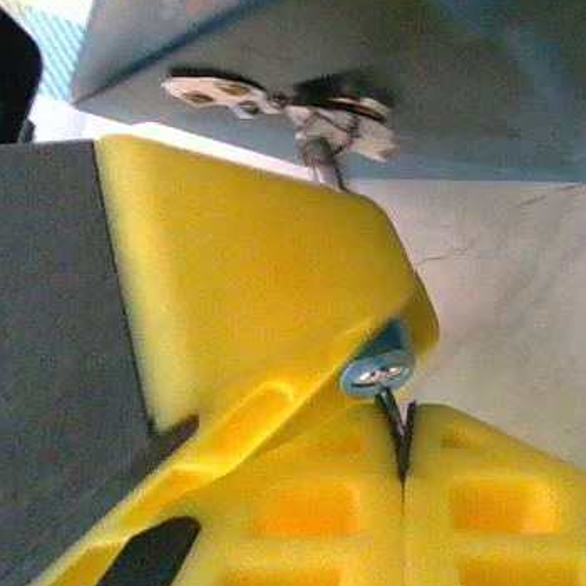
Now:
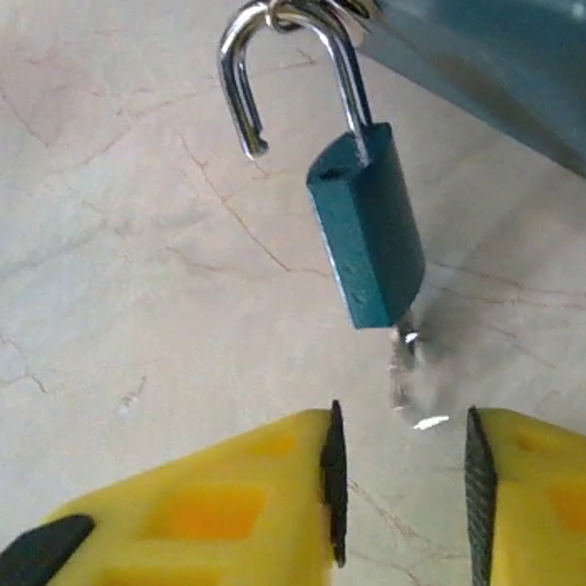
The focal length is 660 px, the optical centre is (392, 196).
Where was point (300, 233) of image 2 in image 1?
hidden
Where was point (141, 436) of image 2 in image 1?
out of view
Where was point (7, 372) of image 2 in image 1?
hidden
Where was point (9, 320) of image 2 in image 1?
hidden
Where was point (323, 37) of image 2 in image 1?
moved
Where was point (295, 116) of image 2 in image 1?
hidden
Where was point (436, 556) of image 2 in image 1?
out of view
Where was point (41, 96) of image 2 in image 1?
hidden
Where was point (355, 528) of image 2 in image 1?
out of view
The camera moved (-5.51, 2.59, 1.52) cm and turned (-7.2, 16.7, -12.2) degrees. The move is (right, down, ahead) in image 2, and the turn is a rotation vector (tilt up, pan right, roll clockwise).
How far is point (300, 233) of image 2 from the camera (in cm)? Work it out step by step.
Same point in image 1: hidden, so can't triangulate
Estimated depth ≈ 14.3 cm
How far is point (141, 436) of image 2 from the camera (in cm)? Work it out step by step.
Same point in image 1: out of view, so can't triangulate
Estimated depth ≈ 15.1 cm
